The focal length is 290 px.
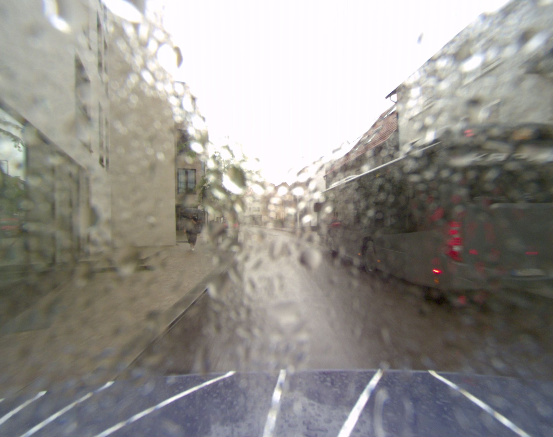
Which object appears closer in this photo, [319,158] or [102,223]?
[102,223]

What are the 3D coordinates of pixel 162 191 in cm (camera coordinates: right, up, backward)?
(-571, 136, -1475)

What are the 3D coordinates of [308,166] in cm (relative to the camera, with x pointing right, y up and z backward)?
(433, 689, -3847)

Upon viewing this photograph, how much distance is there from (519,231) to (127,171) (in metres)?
14.9

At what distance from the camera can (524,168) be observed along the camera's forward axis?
429 centimetres

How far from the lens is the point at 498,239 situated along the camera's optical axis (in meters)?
4.24

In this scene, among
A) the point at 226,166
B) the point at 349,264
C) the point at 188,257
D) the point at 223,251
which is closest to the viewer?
the point at 349,264

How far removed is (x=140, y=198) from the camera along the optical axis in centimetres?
1437

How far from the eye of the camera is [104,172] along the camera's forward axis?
12.5m

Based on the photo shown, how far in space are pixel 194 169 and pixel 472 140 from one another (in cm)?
2522

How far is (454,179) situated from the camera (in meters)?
4.25

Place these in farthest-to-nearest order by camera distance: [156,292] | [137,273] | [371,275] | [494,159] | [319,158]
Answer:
[319,158]
[137,273]
[371,275]
[156,292]
[494,159]

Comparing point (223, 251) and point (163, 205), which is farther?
point (163, 205)

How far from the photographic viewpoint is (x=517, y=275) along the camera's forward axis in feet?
14.0

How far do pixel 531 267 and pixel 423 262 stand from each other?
4.91 ft

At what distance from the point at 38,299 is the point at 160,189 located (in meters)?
9.59

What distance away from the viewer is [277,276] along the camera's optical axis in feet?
28.2

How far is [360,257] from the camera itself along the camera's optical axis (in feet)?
26.6

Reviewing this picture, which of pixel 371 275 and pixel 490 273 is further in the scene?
pixel 371 275

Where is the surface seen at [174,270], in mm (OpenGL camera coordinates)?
(-3182, -1651, -9129)

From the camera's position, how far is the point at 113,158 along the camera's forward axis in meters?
14.4

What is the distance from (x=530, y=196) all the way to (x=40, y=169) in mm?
16705

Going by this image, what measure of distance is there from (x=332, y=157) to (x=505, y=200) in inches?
1300
